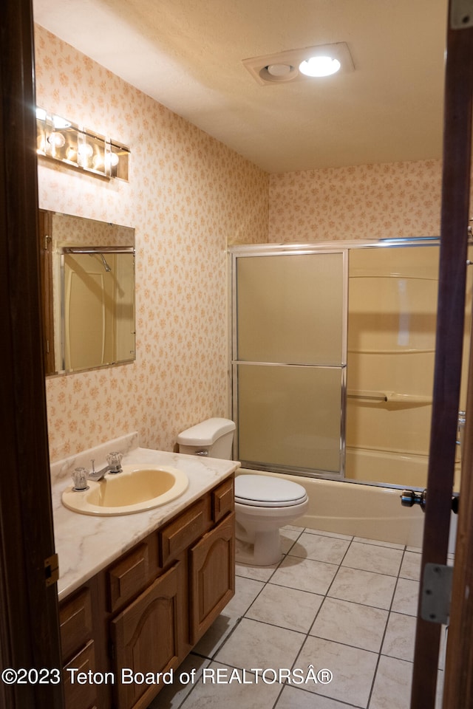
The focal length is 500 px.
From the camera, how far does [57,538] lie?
1.55m

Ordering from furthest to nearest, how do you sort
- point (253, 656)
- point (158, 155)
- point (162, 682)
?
1. point (158, 155)
2. point (253, 656)
3. point (162, 682)

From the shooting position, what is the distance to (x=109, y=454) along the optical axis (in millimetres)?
2156

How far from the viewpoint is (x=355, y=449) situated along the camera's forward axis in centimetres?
412

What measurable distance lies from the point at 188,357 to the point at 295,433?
1020 mm

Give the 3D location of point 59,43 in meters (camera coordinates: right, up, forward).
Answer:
(-0.70, 1.23, 1.96)

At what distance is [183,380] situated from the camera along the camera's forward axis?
118 inches

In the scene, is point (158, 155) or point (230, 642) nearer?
point (230, 642)

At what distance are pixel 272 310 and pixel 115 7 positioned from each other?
2117 millimetres

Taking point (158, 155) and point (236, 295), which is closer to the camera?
point (158, 155)

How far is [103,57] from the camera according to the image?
211cm

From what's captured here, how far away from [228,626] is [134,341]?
1438 millimetres

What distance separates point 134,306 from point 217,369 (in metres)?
1.08

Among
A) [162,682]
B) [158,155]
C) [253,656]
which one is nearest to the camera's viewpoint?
[162,682]

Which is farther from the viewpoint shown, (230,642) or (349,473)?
(349,473)

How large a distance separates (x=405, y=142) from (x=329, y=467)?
2.25 meters

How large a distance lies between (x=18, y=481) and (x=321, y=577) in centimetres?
220

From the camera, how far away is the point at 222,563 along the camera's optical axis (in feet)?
7.27

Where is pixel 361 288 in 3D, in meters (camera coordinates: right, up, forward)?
(1.02, 0.54, 4.05)

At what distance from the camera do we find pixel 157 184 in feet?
8.68

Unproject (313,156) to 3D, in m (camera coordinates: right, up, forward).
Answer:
(0.57, 1.45, 3.63)

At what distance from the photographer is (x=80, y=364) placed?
2.14 metres

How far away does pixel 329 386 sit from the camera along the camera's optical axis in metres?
3.39
